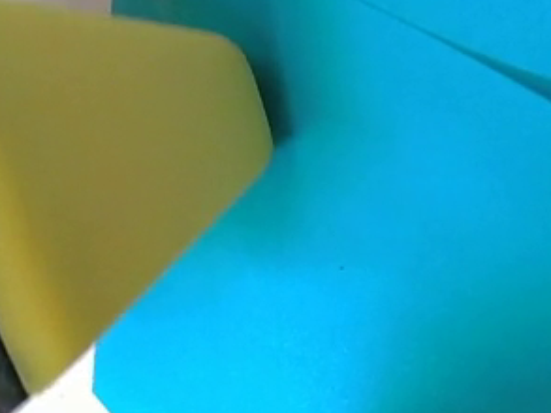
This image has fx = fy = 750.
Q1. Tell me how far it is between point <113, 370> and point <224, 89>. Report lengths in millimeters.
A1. 73 mm.

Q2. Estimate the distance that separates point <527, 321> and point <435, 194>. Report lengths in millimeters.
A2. 15 mm.

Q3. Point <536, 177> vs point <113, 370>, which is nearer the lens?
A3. Point <536, 177>.

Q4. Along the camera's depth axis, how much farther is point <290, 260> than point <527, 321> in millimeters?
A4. 24 mm.

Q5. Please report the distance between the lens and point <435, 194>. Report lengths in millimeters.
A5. 73 mm.

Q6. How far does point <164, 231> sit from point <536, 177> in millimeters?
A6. 35 mm.

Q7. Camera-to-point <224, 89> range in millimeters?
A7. 83 mm.

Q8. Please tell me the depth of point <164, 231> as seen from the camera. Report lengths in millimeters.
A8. 74 mm.

